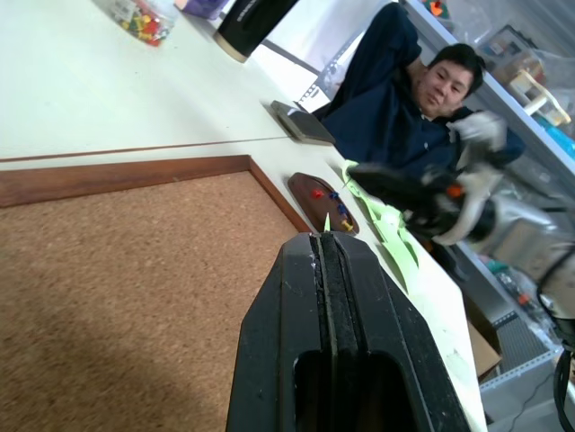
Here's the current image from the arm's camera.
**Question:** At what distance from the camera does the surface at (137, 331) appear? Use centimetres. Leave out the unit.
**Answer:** 14.7

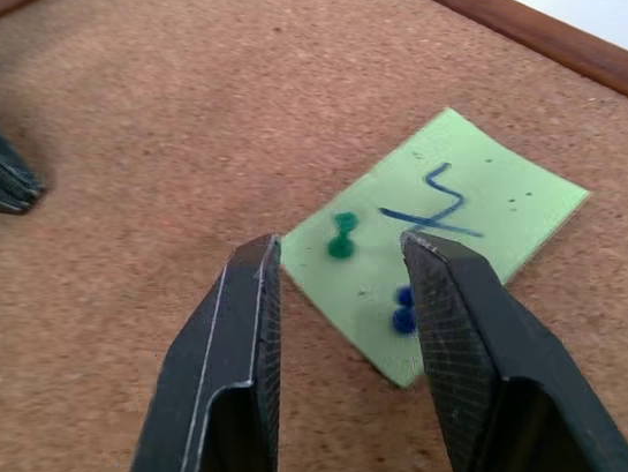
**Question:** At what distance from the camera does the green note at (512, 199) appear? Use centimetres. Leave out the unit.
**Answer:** 13.3

